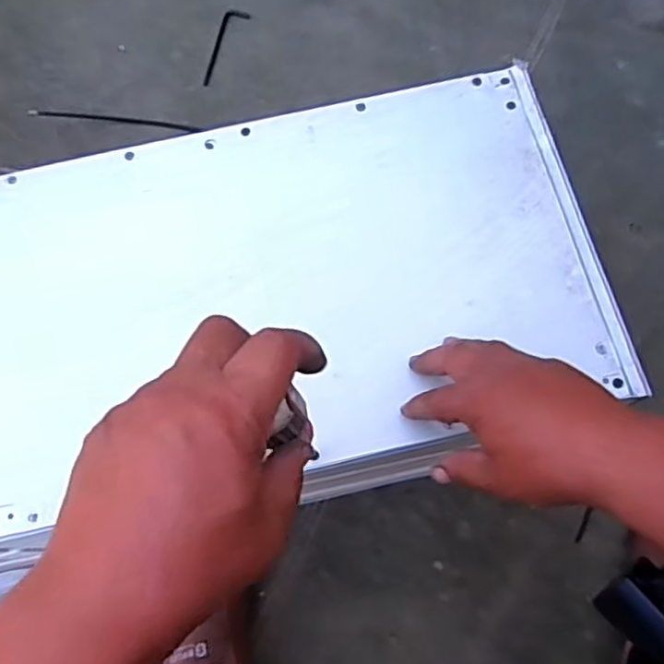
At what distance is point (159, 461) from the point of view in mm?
247

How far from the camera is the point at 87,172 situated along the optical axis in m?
0.55

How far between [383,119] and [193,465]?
1.280ft

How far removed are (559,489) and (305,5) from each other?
0.80 m

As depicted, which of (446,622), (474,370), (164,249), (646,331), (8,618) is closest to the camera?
(8,618)

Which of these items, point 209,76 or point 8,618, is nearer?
point 8,618

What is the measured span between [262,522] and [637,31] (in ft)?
3.04

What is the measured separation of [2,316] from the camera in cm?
52.1

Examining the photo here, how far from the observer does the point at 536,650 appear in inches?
27.53

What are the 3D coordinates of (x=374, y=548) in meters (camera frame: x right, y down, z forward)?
(0.047, 0.240, 0.731)

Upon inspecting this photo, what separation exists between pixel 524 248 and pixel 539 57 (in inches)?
20.02

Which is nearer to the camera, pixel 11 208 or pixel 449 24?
pixel 11 208

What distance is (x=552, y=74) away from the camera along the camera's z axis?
89.5 centimetres

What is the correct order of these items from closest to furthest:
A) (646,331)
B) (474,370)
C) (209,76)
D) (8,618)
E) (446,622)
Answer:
(8,618)
(474,370)
(446,622)
(646,331)
(209,76)

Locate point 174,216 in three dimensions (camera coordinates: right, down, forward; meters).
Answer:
(-0.130, -0.096, 0.540)

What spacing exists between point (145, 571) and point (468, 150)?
0.43 meters

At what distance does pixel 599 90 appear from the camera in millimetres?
885

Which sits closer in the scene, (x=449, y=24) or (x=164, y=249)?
(x=164, y=249)

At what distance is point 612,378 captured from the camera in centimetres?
47.9

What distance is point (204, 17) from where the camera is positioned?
2.997ft

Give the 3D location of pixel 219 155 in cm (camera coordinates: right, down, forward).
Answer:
(-9.5, -14.9, 55.2)

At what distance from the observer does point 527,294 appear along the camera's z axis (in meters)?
0.50

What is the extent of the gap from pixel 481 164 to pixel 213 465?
0.38 metres
